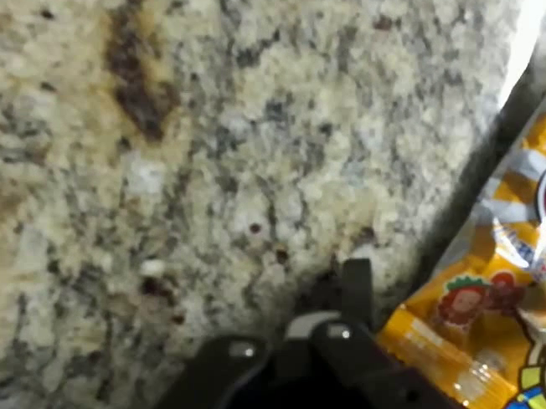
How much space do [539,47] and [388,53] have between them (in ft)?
0.171

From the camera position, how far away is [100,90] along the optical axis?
14.7 cm

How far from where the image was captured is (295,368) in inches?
4.68

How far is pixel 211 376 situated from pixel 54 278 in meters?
0.054

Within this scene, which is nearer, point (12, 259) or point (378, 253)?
point (12, 259)

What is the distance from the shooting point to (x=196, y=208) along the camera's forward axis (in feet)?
0.506

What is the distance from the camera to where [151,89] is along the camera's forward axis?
0.150m

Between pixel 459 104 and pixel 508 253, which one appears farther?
pixel 459 104

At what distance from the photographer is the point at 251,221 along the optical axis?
0.158 m

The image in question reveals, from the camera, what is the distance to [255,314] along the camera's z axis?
0.522 ft

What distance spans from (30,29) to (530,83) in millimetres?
134

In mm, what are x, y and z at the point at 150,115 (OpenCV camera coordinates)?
(-28, -21, 150)

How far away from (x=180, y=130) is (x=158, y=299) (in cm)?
4.1

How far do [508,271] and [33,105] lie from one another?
11.9 cm

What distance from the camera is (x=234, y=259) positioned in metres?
0.157

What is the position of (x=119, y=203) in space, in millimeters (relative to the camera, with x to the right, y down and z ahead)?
(-35, 0, 149)

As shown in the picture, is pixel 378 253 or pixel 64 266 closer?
pixel 64 266

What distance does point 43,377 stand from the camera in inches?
5.76

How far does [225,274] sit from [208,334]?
0.050ft

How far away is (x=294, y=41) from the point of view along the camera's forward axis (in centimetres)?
15.9

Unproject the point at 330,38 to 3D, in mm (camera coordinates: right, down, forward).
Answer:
(15, -43, 162)
